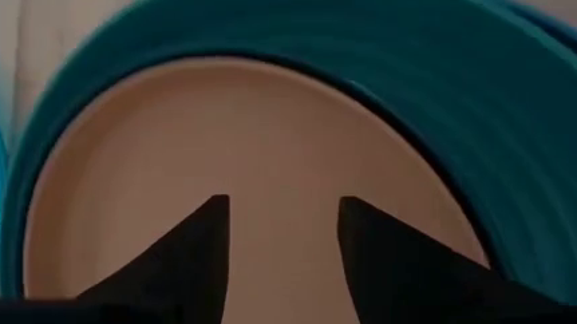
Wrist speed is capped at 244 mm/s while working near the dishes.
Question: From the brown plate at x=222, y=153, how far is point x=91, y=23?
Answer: Roughly 106 millimeters

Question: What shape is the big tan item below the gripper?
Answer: Round, like a disc

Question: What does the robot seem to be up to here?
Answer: It seems to be reaching toward a round tan item, or placing it, within a larger teal one.

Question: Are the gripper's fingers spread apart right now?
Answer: Yes, there is a clear gap between the two fingers.

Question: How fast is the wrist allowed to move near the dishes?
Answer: 244 mm/s

